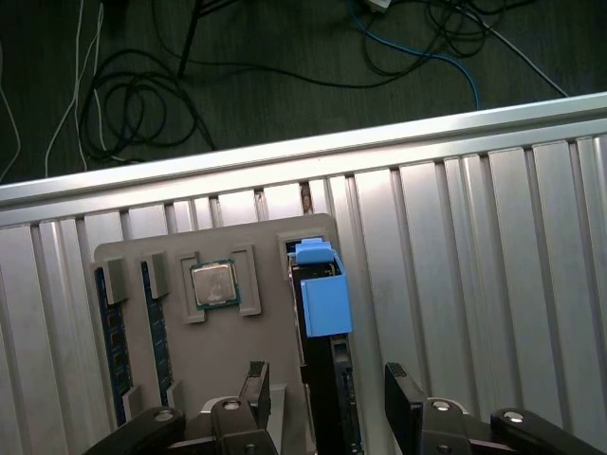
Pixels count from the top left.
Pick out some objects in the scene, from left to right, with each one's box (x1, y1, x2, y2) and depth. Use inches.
gray plastic tray: [94, 214, 338, 455], 12.6 in
CPU processor chip: [191, 260, 240, 309], 12.1 in

